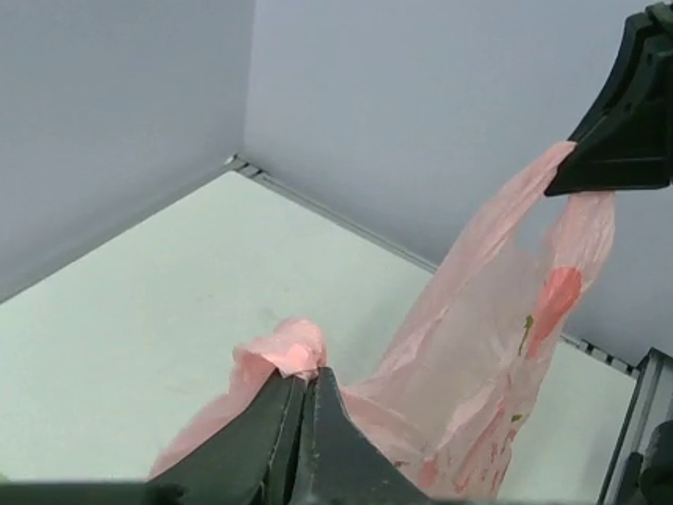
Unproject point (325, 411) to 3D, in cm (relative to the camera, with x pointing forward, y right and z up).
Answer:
(10.6, -0.2, -2.8)

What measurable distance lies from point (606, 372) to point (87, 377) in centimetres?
66.6

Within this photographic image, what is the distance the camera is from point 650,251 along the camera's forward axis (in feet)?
2.703

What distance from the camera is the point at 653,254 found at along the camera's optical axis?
2.702 ft

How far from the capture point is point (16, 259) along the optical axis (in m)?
0.772

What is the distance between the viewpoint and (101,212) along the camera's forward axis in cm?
87.1

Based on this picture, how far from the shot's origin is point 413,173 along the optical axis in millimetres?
962

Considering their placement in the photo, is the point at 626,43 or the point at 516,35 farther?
the point at 516,35

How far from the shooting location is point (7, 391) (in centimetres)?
63.7

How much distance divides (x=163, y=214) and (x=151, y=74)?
0.649 feet

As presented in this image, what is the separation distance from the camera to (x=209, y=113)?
3.258 ft

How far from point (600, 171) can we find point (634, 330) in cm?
54.6

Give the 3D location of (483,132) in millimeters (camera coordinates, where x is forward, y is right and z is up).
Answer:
(874, 204, 164)

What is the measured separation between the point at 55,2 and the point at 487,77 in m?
0.524

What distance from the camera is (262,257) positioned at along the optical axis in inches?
34.80

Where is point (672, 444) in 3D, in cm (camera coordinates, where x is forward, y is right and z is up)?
(57.6, 32.1, -18.3)

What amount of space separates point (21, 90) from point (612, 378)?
809 mm

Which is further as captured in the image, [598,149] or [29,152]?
[29,152]

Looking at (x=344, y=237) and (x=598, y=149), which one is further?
(x=344, y=237)

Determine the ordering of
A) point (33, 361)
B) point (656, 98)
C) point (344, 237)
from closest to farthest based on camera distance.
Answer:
point (656, 98), point (33, 361), point (344, 237)

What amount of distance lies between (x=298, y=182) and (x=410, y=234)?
0.724 ft

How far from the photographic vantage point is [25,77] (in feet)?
2.203

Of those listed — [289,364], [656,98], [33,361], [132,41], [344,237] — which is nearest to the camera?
[289,364]
